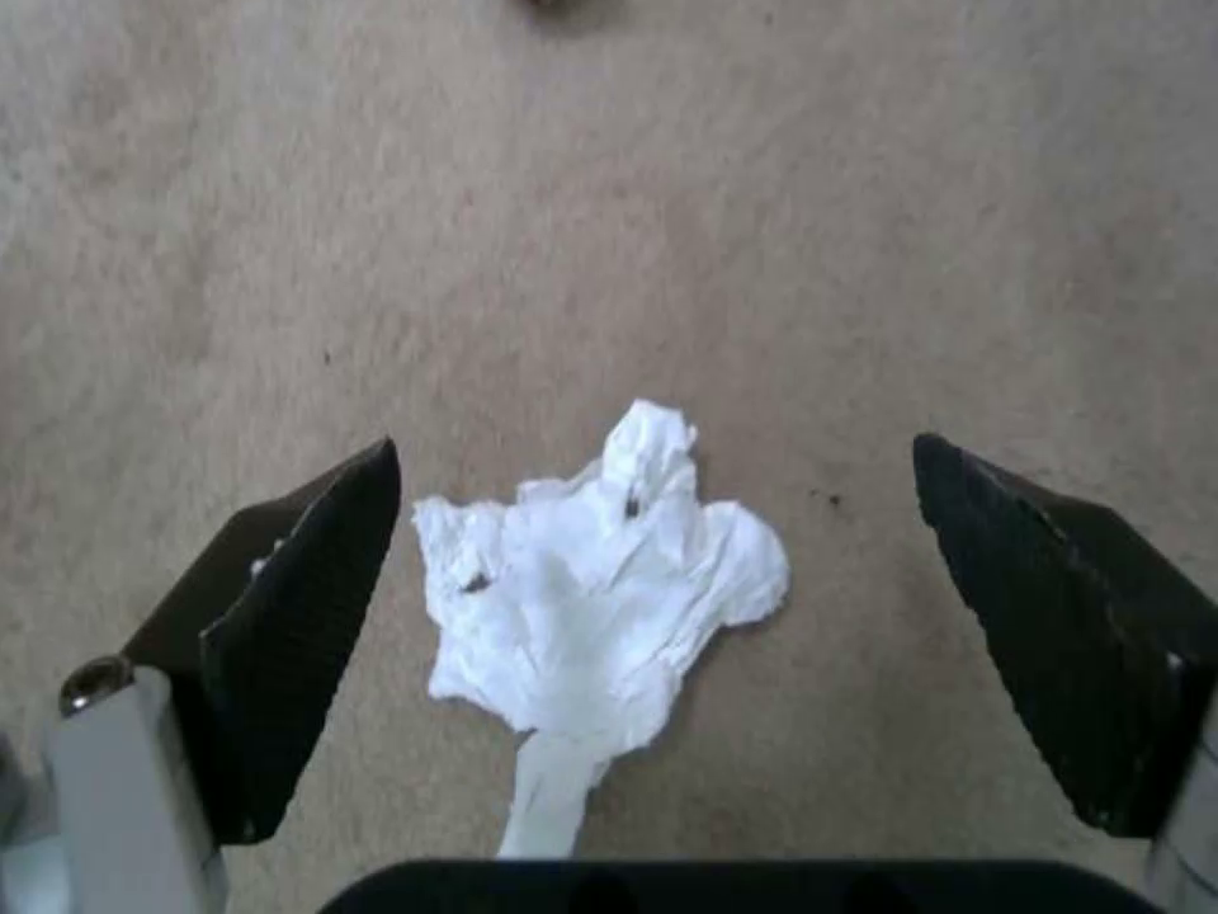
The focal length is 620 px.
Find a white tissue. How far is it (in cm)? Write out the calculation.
Position in the image: (572, 607)
Edge pixels: (453, 696), (780, 545)
Span in pixels = sqrt((780 - 453)^2 + (696 - 545)^2) = 360 px
Real span ≈ 9.6 cm
Depth = focal length * real span / span in pixels = 620 * 9.6 / 360 = 16.5 cm
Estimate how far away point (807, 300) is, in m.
0.206
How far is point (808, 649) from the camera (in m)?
0.174
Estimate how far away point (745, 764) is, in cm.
16.7
